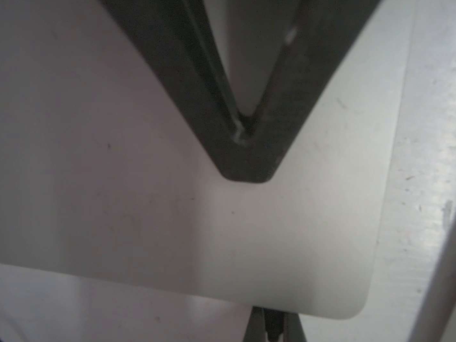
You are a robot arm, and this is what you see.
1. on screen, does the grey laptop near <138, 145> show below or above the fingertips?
Above.
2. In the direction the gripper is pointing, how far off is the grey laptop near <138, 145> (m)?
0.020 meters.
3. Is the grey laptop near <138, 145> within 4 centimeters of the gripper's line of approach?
No.
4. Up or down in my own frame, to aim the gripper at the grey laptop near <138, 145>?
Up.
